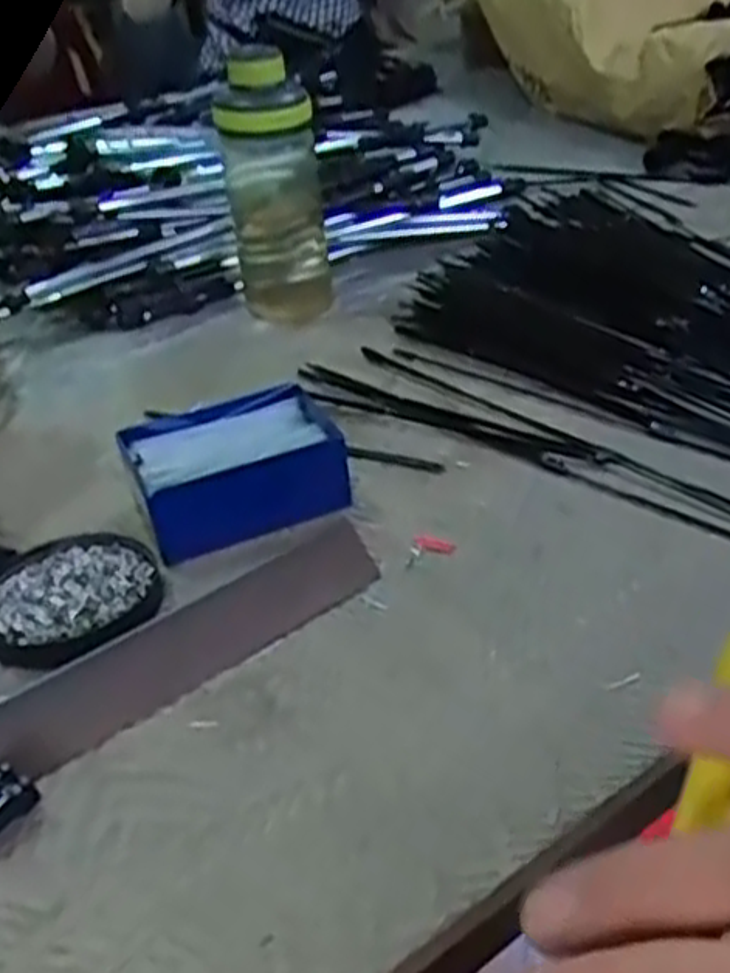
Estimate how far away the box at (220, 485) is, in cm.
57.6
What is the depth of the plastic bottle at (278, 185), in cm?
77.2
